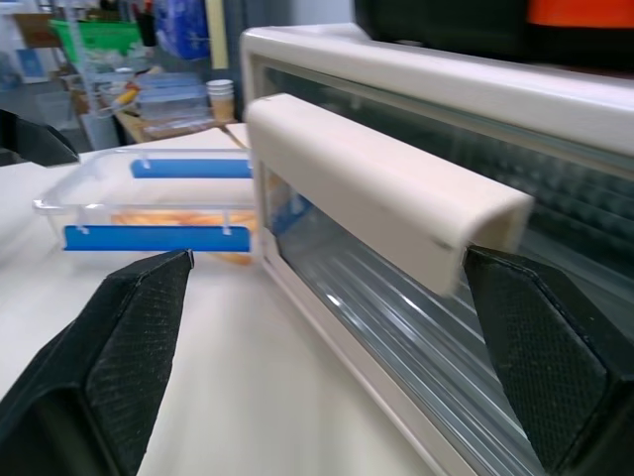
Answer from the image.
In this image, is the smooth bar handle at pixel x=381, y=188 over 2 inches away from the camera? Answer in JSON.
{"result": true}

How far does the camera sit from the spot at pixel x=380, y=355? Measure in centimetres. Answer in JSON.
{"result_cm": 21.7}

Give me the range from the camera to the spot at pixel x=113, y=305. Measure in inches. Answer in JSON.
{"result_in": 2.6}

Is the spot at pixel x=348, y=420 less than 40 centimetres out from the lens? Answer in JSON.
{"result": true}

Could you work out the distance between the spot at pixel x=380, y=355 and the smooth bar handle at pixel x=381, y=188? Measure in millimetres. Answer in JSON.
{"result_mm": 129}

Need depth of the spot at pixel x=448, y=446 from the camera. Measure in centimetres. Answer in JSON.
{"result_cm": 17.0}

